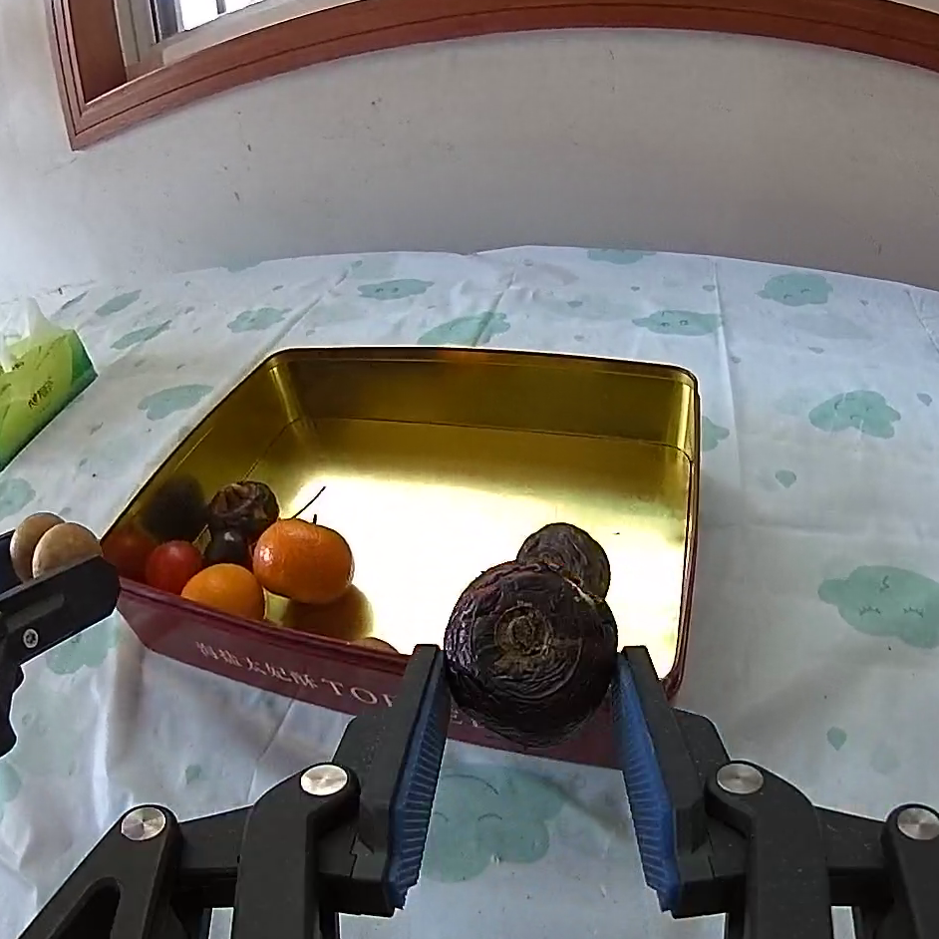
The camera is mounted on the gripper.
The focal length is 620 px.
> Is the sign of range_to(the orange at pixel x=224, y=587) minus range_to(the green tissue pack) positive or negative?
Negative.
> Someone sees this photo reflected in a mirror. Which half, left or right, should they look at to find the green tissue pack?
Right.
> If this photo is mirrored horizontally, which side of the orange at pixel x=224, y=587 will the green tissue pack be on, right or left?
Right.
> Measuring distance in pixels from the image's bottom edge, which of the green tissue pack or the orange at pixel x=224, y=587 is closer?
The orange.
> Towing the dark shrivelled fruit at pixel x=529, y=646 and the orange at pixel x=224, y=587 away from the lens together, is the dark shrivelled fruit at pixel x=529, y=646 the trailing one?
Yes.
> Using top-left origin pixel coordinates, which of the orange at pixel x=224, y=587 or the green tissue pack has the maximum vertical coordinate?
The orange.
